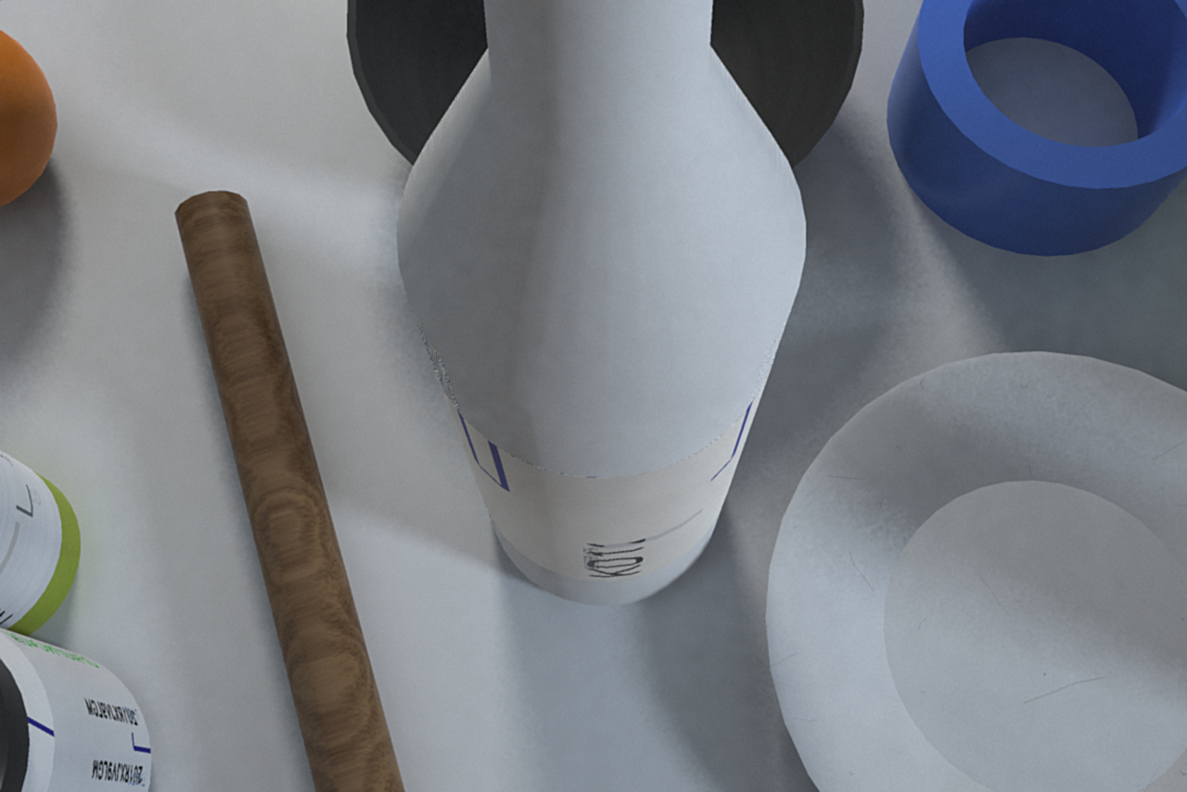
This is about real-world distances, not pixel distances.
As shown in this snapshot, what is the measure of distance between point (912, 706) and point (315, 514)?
0.632 ft

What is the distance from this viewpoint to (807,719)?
0.359 metres

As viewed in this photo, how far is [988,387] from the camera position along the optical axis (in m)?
0.395

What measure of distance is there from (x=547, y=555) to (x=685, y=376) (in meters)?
0.134

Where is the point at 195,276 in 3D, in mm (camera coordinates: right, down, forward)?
(-132, -40, 407)

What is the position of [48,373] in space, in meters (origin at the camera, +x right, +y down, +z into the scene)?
(-0.186, -0.008, 0.419)

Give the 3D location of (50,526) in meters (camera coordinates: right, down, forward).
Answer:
(-0.167, 0.040, 0.377)

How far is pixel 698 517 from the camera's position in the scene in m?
0.318

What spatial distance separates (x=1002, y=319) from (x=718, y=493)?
16.2 centimetres

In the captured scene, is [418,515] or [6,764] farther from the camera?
[418,515]

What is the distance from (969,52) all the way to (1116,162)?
9.3cm

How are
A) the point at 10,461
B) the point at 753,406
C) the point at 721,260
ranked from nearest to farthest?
1. the point at 721,260
2. the point at 753,406
3. the point at 10,461

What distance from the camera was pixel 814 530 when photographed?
380mm

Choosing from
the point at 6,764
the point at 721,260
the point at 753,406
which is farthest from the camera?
the point at 6,764

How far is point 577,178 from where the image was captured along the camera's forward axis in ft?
0.579

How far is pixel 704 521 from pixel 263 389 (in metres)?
0.151

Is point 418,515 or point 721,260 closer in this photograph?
point 721,260

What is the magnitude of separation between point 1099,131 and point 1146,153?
6.2cm

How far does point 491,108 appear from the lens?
0.589 feet

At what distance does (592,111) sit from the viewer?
0.534 ft

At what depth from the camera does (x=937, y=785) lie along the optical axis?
36.3cm

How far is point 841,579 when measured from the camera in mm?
381
